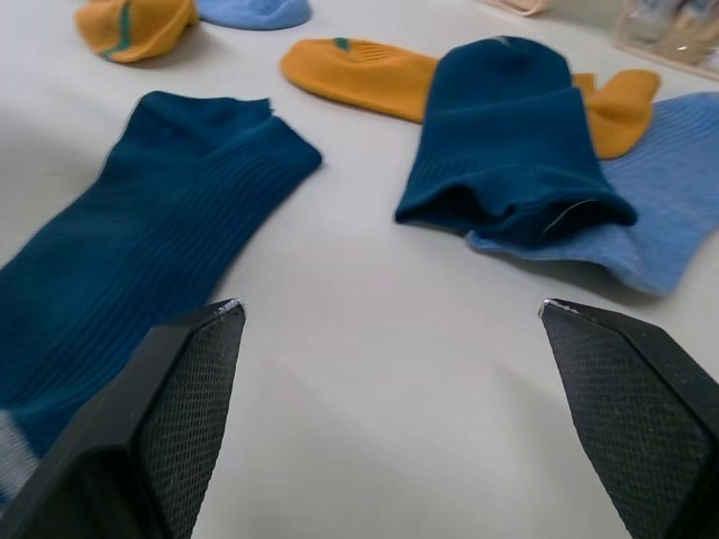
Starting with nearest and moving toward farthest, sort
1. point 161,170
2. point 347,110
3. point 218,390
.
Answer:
point 218,390 < point 161,170 < point 347,110

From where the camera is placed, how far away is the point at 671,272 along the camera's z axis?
0.17 m

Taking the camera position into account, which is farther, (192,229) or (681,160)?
(681,160)

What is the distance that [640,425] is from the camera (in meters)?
0.07

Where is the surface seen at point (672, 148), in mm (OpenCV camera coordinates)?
(166, -64, 227)

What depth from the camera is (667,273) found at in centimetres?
16.5

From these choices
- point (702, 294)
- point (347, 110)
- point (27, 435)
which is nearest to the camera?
point (27, 435)

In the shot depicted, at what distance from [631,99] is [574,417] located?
21.3cm

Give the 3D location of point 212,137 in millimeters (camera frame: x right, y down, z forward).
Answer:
(-72, -66, 218)

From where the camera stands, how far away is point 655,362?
0.07 meters

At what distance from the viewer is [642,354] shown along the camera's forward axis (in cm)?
6.8

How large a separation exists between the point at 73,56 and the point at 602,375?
329 millimetres

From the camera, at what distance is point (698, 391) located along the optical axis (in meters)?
0.06

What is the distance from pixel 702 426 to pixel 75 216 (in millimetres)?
205

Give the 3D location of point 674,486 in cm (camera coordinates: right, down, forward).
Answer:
(4.5, 3.1, 6.1)

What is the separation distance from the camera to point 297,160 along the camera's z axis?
0.689 ft

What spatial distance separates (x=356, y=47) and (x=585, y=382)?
265 millimetres

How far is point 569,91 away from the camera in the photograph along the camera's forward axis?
216mm

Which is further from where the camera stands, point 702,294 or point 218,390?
point 702,294

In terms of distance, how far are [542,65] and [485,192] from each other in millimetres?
155

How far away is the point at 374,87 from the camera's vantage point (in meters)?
0.25

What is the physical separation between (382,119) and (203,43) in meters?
0.14

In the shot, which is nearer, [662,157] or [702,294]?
[702,294]
